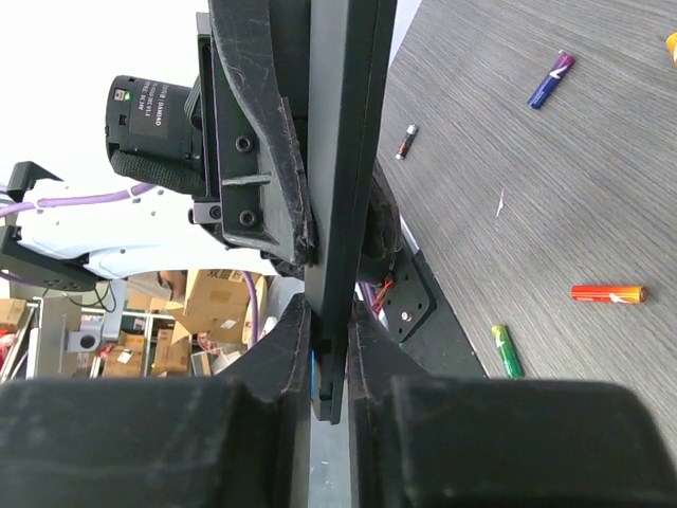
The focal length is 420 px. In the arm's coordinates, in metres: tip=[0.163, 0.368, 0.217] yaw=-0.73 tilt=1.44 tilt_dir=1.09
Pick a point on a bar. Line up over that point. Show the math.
Bar: pixel (349, 159)
Where the gripper would land: (646, 353)
Error right in the picture: about 0.067 m (as if seen from straight overhead; perspective puts the point's pixel left of the landing spot)
Error up in the picture: about 0.009 m
Picture right, in the arm's axes = (cos(yaw), sin(yaw)) = (cos(-0.73), sin(-0.73)) = (0.745, -0.667)
Picture up, in the arm's axes = (-sin(yaw), cos(yaw)) = (0.667, 0.745)
Move = error right * picture right + error up * picture up = 0.067 * (0.745, -0.667) + 0.009 * (0.667, 0.745) = (0.056, -0.038) m
Goal = tip + move = (0.163, 0.368) + (0.056, -0.038) = (0.219, 0.330) m
Length of the move = sqrt(0.056^2 + (-0.038)^2) = 0.068 m
Lined up already (within 0.02 m)? 0.068 >= 0.02, so no
